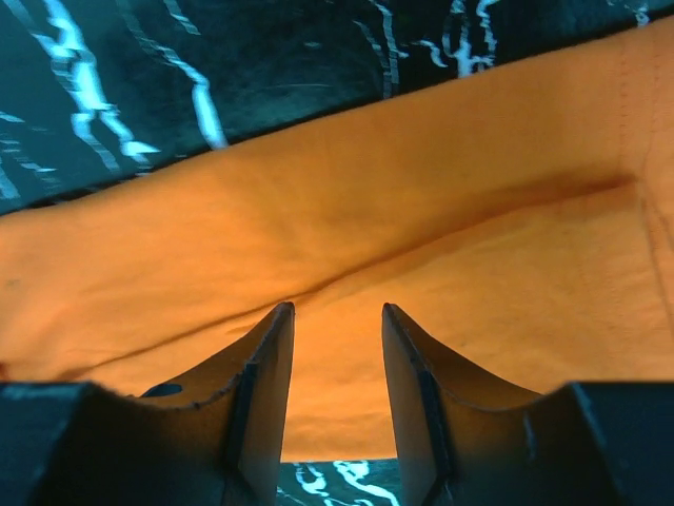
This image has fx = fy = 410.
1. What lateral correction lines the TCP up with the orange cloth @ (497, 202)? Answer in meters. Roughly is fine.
right: 0.06m
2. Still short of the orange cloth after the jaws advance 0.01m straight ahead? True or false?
true
